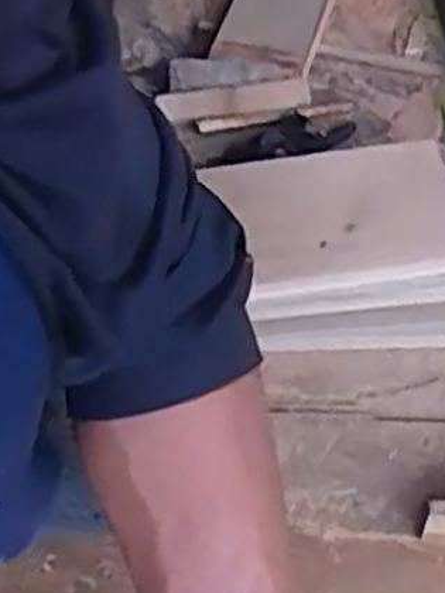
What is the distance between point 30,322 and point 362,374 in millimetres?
404

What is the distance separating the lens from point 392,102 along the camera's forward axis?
30.34 inches

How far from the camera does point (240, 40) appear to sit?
785 millimetres

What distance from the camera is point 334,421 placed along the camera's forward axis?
61.9 centimetres

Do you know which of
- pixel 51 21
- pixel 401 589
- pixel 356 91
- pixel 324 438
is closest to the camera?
pixel 51 21

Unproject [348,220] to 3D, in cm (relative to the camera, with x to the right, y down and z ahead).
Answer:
(8.6, -5.2, 63.4)

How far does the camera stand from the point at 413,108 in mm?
765

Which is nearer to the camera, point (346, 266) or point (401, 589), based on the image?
point (401, 589)

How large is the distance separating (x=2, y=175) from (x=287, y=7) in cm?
60.6

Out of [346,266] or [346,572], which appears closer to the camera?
[346,572]

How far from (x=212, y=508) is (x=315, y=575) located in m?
0.217

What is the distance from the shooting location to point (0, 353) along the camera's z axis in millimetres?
245

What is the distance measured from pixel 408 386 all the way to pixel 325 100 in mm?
264

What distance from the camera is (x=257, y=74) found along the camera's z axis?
0.761 metres

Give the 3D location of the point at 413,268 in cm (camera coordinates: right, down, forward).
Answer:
(12.7, -1.9, 61.7)

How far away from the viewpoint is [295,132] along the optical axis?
2.372 feet

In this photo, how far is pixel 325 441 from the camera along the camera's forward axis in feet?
2.013

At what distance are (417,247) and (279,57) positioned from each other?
0.239 meters

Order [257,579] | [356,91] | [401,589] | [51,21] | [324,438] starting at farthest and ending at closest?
[356,91] → [324,438] → [401,589] → [257,579] → [51,21]

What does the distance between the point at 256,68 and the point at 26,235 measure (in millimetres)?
544

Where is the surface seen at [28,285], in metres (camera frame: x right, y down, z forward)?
(-0.050, -0.003, 0.250)

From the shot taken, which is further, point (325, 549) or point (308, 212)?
point (308, 212)

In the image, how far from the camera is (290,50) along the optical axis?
768 millimetres
